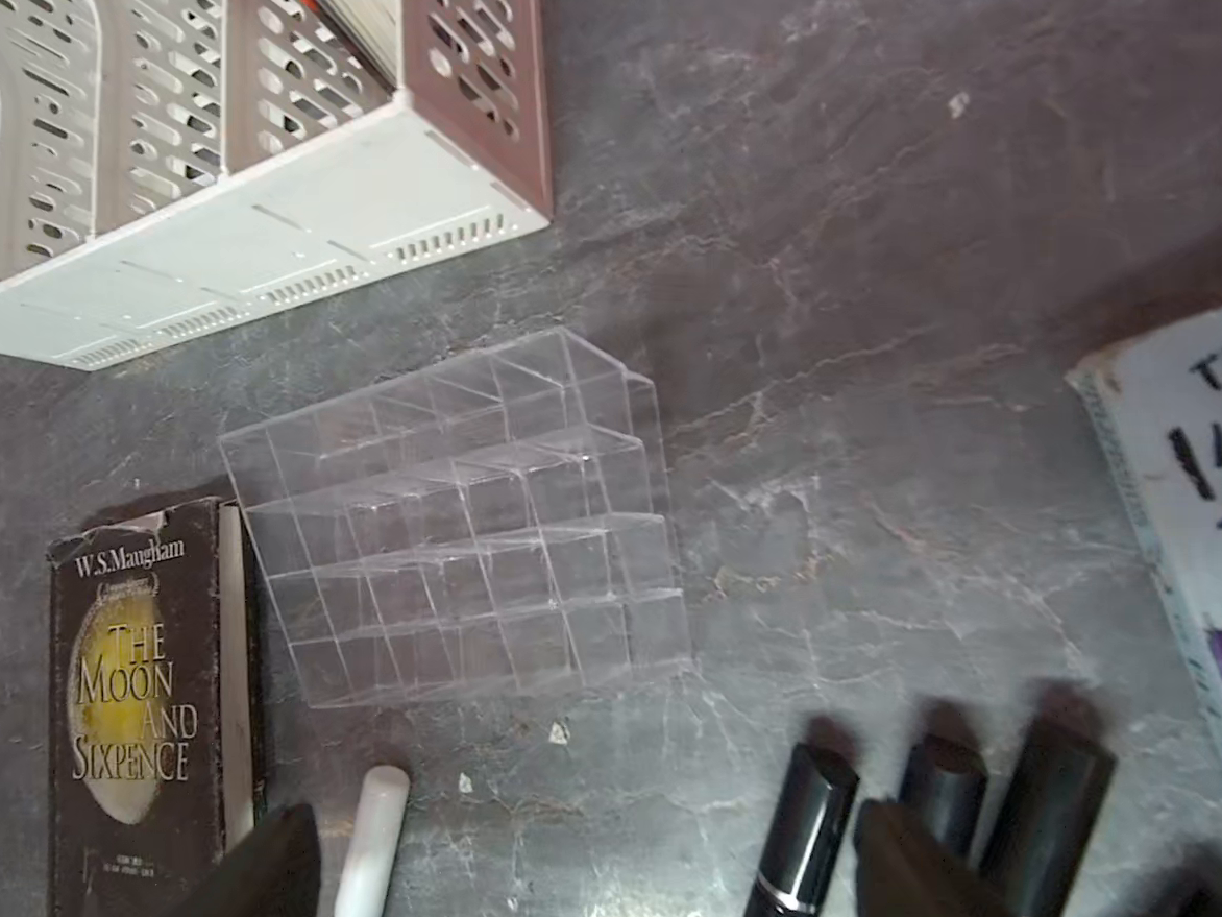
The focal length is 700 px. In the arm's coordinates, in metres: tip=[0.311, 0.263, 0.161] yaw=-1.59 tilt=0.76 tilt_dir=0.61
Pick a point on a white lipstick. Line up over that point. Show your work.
White lipstick: at (370, 865)
Spot straight below the gripper: (804, 676)
Error right in the picture ≈ -0.168 m
Error up in the picture ≈ -0.082 m
Picture right, in the arm's axes = (cos(yaw), sin(yaw)) = (cos(-1.59), sin(-1.59)) = (-0.019, -1.000)
Picture up, in the arm's axes = (-sin(yaw), cos(yaw)) = (1.000, -0.019)
Move = error right × picture right + error up × picture up = -0.168 × (-0.019, -1.000) + (-0.082) × (1.000, -0.019) = (-0.079, 0.170) m
New position = tip + move = (0.311, 0.263) + (-0.079, 0.170) = (0.232, 0.433) m
Length of the move = √((-0.079)² + 0.170²) = 0.187 m
Already lined up (within 0.02 m)? 0.187 ≥ 0.02, so no
